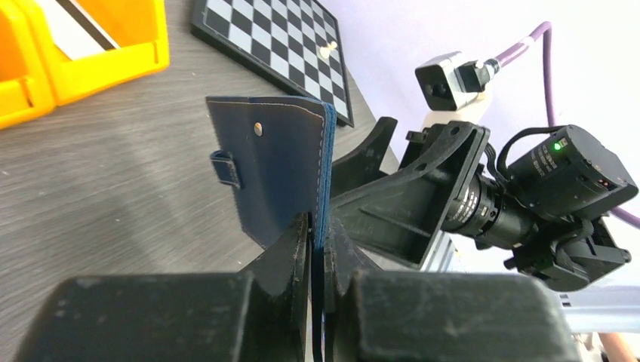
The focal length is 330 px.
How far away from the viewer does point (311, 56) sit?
58.2 centimetres

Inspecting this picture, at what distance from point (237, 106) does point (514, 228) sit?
245 millimetres

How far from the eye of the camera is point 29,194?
0.234 metres

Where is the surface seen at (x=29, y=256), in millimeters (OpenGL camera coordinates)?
(-199, -52, -221)

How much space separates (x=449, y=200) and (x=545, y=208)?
10.6 cm

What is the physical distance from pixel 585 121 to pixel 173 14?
0.699 meters

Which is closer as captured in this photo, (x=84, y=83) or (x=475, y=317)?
(x=475, y=317)

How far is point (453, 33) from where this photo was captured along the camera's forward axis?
0.635 meters

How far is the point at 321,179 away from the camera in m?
0.117

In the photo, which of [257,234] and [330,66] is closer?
[257,234]

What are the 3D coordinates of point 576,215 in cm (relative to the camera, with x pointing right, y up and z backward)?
(20.8, -2.7, -26.1)

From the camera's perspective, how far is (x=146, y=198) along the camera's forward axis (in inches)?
11.61

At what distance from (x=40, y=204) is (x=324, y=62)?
1.631 ft

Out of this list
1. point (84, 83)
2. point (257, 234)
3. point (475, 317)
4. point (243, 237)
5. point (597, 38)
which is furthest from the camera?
point (597, 38)

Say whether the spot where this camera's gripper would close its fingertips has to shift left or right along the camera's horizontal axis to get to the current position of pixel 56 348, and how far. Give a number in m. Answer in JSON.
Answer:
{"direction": "left", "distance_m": 0.021}

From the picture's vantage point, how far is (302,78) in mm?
533

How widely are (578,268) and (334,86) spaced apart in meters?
0.457

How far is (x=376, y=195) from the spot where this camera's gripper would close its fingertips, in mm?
73

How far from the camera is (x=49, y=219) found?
0.777 feet

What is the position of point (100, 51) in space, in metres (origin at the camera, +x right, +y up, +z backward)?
(-0.212, 0.126, -0.311)

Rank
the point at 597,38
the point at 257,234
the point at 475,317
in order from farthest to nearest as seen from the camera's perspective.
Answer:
the point at 597,38 > the point at 257,234 > the point at 475,317

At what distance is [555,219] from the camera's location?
26.5 centimetres

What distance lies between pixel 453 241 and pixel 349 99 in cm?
43.0

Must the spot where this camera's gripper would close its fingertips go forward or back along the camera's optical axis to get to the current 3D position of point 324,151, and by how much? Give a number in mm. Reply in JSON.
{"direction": "back", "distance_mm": 36}

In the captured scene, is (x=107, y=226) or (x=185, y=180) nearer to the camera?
(x=107, y=226)

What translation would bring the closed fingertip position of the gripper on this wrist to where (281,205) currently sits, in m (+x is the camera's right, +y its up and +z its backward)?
(-0.016, 0.007, -0.013)

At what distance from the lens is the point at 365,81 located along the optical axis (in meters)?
0.746
